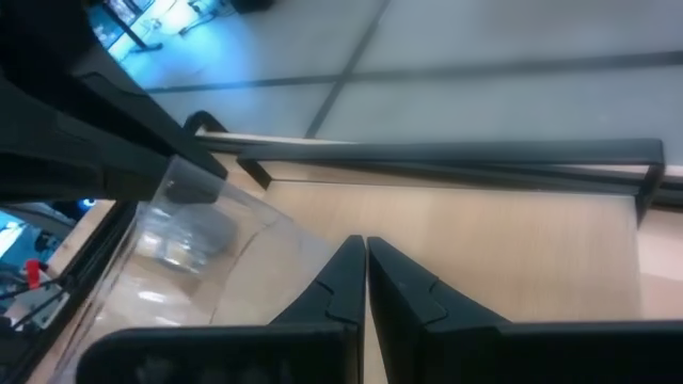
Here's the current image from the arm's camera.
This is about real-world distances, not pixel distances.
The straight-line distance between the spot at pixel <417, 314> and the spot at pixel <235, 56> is 3310 millimetres.
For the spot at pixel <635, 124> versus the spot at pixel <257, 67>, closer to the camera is the spot at pixel <635, 124>.
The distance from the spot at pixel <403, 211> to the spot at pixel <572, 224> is 75 millimetres.
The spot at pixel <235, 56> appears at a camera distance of 3010 millimetres.
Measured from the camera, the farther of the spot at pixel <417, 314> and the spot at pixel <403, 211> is the spot at pixel <403, 211>.
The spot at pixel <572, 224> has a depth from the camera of 144 millimetres.
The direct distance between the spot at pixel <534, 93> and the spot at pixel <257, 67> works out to 1988 millimetres.
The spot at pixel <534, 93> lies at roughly 1444 millimetres from the camera.
